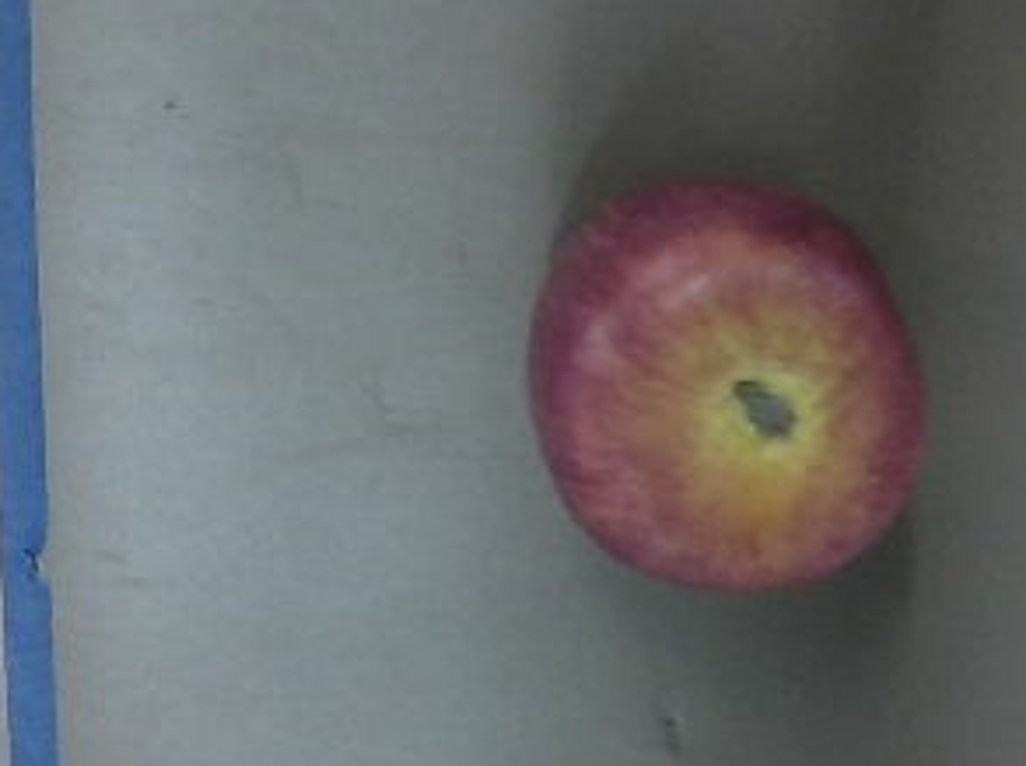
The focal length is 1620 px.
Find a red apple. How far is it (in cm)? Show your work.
Pixel: (723, 376)
Endpoints: (726, 183), (726, 585)
Size in pixels = 585 - 183 = 402 px
Real size ≈ 7.2 cm
Depth = focal length · real size / size in pixels = 1620 · 7.2 / 402 = 29.0 cm
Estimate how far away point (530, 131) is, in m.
0.327
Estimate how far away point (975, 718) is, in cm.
37.0
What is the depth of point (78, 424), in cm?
33.5
